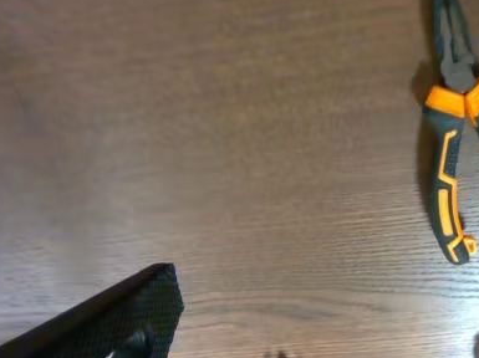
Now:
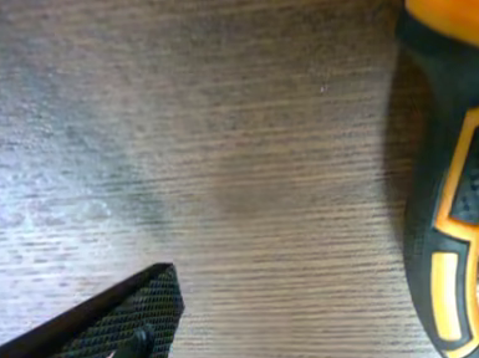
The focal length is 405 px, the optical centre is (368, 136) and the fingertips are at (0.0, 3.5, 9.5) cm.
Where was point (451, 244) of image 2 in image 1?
[444, 185]
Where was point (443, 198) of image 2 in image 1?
[440, 165]
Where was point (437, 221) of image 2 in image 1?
[439, 175]
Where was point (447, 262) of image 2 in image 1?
[444, 194]
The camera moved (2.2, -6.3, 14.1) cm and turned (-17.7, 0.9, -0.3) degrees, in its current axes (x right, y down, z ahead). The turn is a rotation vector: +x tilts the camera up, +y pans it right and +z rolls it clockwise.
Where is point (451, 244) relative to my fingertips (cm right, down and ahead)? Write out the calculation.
Same point in image 1: (444, 185)
Lens distortion: small
Without the rotation = (444, 185) rotated by (17.7, -0.9, 0.3) degrees = (438, 59)
Shift in y = 59 − 244 = -185 px
Pixels from centre = 59 − 136 = -77 px
Depth = (focal length × move down − pixels from centre × move ahead) / shift = (405 × (-6.3) − (-77) × 14.1) / (-185) = (-2551.5 − (-1085.7)) / (-185) = -1465.8 / (-185) = 7.9 cm
Right of the camera = (x − centre x) × depth / focal length = (451 − 368) × 7.9 / 405 = 1.6 cm
Down from the camera = (y − centre y) × depth / focal length = (244 − 136) × 7.9 / 405 = 2.1 cm
Offset = (right, down, depth) − fingertips = (1.6, 2.1, 7.9) − (0.0, 3.5, 9.5) = (1.6, -1.4, -1.6) cm
If I closed now, would that point be between the fingertips? no
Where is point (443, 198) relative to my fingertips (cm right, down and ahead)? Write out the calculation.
Same point in image 1: (440, 165)
Lens distortion: small
Without the rotation = (440, 165) rotated by (17.7, -0.9, 0.3) degrees = (435, 38)
Shift in y = 38 − 198 = -160 px
Pixels from centre = 38 − 136 = -98 px
Depth = (focal length × move down − pixels from centre × move ahead) / shift = (405 × (-6.3) − (-98) × 14.1) / (-160) = (-2551.5 − (-1381.8)) / (-160) = -1169.7 / (-160) = 7.3 cm
Right of the camera = (x − centre x) × depth / focal length = (443 − 368) × 7.3 / 405 = 1.4 cm
Down from the camera = (y − centre y) × depth / focal length = (198 − 136) × 7.3 / 405 = 1.1 cm
Offset = (right, down, depth) − fingertips = (1.4, 1.1, 7.3) − (0.0, 3.5, 9.5) = (1.4, -2.4, -2.2) cm
If I closed now, would that point be between the fingertips? no
